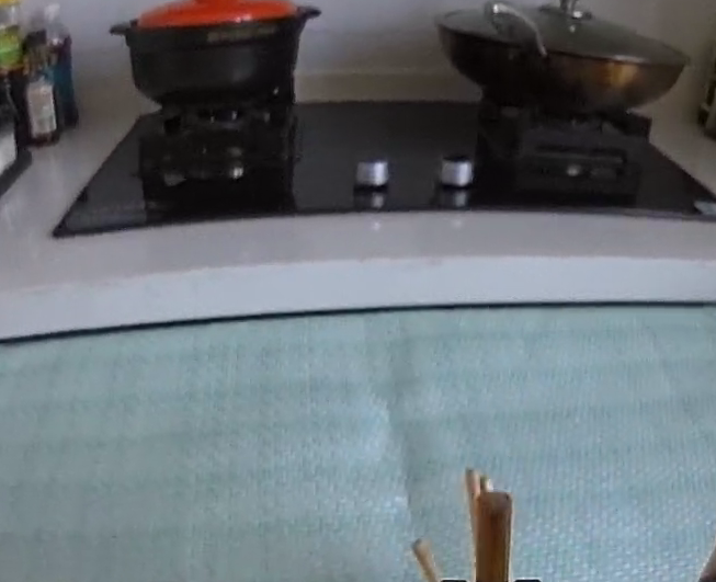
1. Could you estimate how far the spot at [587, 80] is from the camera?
The spot at [587, 80] lies at roughly 69.9 cm from the camera.
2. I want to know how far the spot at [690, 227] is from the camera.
Looking through the camera, the spot at [690, 227] is about 67.0 cm away.
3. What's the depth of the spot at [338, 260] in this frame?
The spot at [338, 260] lies at roughly 58.1 cm from the camera.
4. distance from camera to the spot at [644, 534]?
From the lens, the spot at [644, 534] is about 38.8 cm away.
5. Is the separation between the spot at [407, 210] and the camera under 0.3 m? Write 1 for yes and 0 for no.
0
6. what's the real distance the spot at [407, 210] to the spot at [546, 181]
Between the spot at [407, 210] and the spot at [546, 181], the distance is 18.9 cm.
